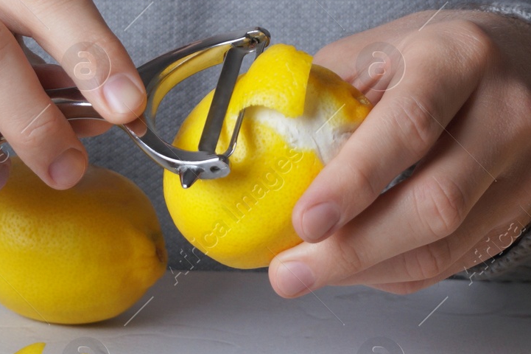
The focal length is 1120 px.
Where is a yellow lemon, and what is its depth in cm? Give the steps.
Pixel: (263, 158)
Edges: (204, 252), (319, 68)
Span in the image = √((319 − 204)² + (252 − 68)²) = 217 px
Actual span ≈ 7.3 cm
Distance = focal length × actual span / span in the image = 1120 × 7.3 / 217 = 37.7 cm
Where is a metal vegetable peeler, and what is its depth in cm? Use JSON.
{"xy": [157, 88], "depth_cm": 39.9}
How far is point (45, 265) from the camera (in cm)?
46.0
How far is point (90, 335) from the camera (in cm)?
48.2
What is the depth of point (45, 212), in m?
0.462
